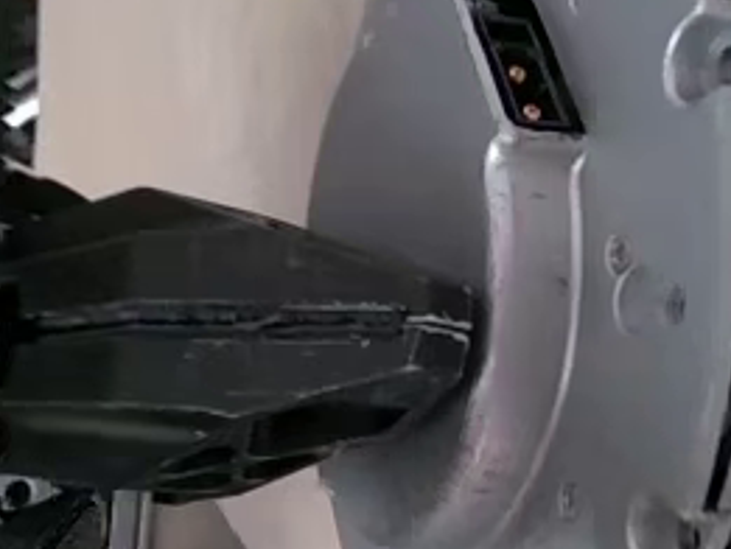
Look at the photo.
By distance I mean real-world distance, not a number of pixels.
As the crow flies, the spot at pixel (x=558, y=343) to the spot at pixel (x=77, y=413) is 5 cm.
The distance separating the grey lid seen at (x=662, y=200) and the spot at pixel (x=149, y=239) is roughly 5 cm.
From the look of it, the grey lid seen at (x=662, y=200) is 8 cm from the camera.
